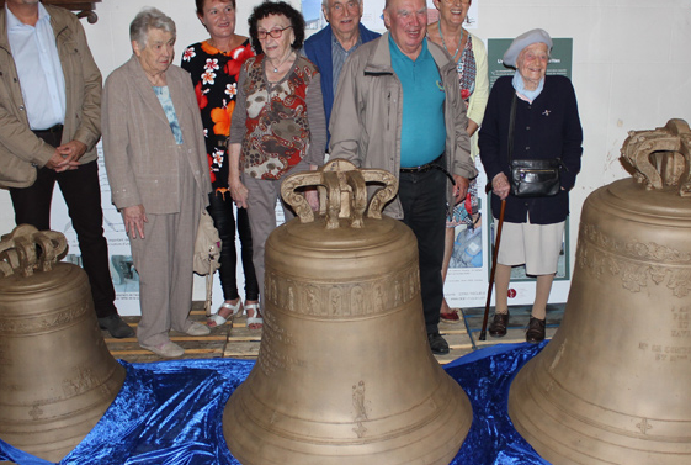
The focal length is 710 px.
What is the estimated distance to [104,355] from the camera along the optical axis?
382cm

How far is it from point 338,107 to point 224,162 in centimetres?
105

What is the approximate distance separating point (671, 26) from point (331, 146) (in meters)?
2.92

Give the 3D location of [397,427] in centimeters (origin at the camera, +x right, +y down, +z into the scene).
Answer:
(21, 80, 293)

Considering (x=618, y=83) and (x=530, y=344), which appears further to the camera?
(x=618, y=83)

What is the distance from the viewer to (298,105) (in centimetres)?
426

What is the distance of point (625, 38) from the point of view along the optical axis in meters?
5.19

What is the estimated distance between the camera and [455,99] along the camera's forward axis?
4146 millimetres

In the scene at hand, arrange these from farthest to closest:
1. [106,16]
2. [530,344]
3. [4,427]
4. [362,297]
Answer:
1. [106,16]
2. [530,344]
3. [4,427]
4. [362,297]

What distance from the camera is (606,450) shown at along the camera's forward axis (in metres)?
2.88

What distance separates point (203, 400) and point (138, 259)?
3.53 feet

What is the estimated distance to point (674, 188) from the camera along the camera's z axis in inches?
113

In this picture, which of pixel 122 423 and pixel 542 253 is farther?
pixel 542 253

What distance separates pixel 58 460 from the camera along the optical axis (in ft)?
11.3

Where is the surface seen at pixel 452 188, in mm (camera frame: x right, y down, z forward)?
(655, -271, 4334)

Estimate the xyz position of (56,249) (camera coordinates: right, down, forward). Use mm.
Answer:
(-1439, 86, 3627)

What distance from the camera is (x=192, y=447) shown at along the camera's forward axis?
134 inches

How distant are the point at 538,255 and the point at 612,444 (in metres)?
1.82

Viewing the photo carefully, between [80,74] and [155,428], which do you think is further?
[80,74]

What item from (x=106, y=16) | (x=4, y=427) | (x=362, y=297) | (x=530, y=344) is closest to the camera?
(x=362, y=297)

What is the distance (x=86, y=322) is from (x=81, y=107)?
164cm

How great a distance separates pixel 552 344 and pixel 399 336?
32.9 inches

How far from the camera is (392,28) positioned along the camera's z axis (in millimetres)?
3966
